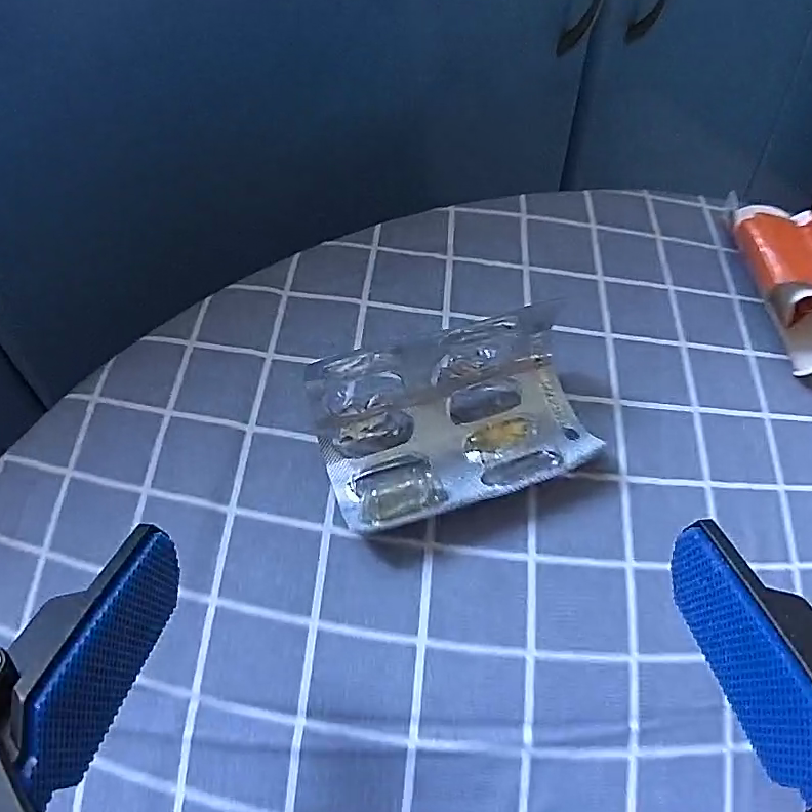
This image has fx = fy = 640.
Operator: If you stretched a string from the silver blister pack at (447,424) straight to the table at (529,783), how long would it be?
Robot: My estimate is 9.6 cm.
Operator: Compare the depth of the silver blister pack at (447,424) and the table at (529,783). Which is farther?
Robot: Probably the silver blister pack.
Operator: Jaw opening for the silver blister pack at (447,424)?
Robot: 4.9 cm wide.
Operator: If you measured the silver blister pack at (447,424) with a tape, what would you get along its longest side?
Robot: My estimate is 7.1 cm.
